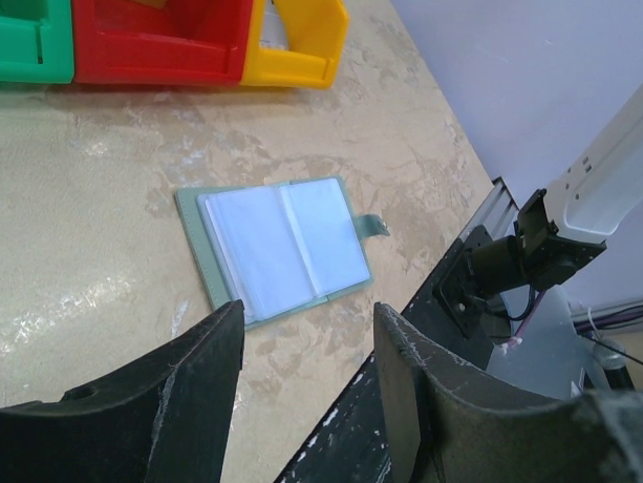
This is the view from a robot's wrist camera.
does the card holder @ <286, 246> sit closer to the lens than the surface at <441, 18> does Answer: yes
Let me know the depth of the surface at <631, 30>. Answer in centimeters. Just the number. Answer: 56.1
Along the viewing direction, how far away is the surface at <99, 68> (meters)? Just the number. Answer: 0.231
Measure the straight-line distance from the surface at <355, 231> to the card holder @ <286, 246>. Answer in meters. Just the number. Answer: 0.077
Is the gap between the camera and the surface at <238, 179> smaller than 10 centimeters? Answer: no
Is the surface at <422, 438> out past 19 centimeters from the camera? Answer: no
